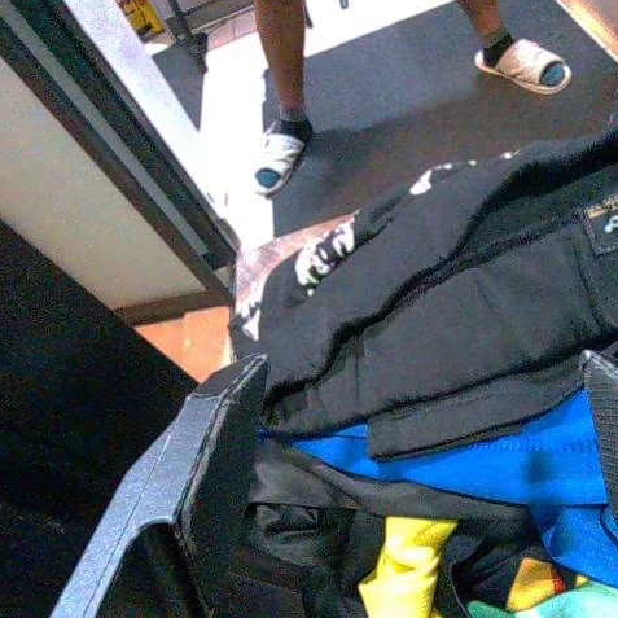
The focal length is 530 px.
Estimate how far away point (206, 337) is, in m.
1.040
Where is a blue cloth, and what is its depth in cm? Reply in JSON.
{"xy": [544, 468], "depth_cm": 18.6}
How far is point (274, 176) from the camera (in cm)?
118.4
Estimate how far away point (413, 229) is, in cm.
24.2
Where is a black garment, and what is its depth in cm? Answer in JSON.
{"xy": [447, 333], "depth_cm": 21.7}
